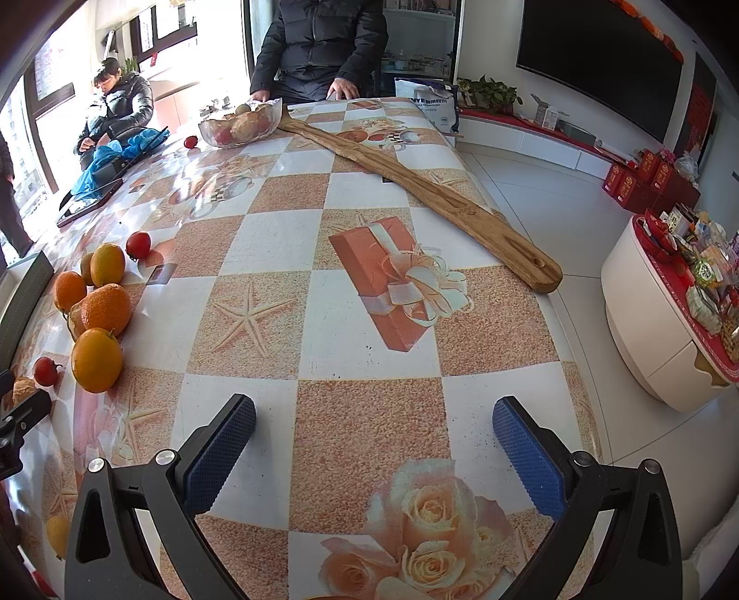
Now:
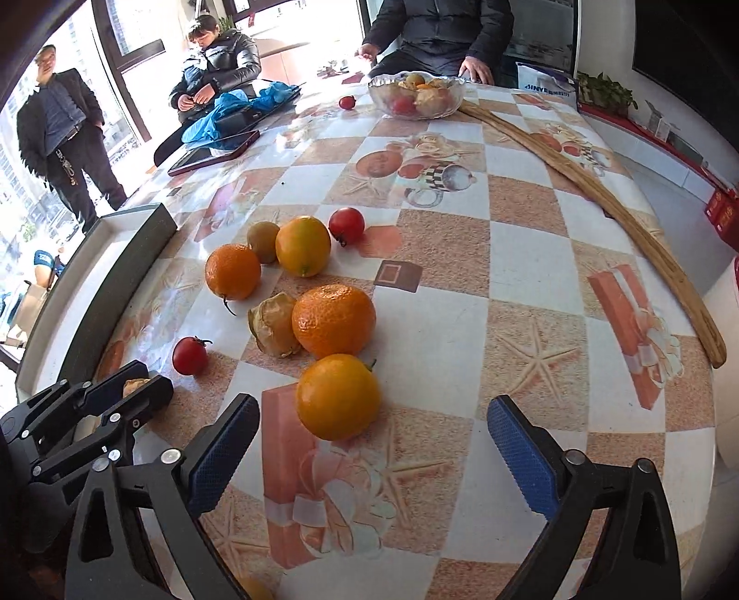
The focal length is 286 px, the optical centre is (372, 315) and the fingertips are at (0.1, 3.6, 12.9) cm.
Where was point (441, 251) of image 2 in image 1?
[195, 248]
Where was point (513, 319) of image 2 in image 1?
[232, 287]
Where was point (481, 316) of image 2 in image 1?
[206, 291]
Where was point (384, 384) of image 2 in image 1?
[132, 353]
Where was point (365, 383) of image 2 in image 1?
[106, 349]
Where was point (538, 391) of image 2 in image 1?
[241, 343]
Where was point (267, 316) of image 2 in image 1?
[73, 317]
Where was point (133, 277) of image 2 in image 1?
[24, 313]
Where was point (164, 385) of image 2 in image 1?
[42, 397]
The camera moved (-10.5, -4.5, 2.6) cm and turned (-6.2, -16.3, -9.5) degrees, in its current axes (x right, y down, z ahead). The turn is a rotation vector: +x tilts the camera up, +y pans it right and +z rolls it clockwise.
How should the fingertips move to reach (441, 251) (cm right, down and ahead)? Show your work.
Match in image 1: (195, 248)
Lens distortion: too large to triangulate
Depth ≈ 16.7 cm
Right of the camera ≈ 4.2 cm
Down from the camera ≈ -3.9 cm
Offset = (right, down, depth) − fingertips = (4.2, -3.9, 16.7) − (0.1, 3.6, 12.9) = (4.1, -7.5, 3.8) cm
Between the fingers? no
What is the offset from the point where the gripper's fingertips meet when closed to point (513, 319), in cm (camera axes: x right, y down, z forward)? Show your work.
Match in image 1: (232, 287)
Lens distortion: too large to triangulate
Depth ≈ 13.8 cm
Right of the camera ≈ 7.5 cm
Down from the camera ≈ 0.2 cm
Offset = (right, down, depth) − fingertips = (7.5, 0.2, 13.8) − (0.1, 3.6, 12.9) = (7.4, -3.4, 0.9) cm
Between the fingers? no
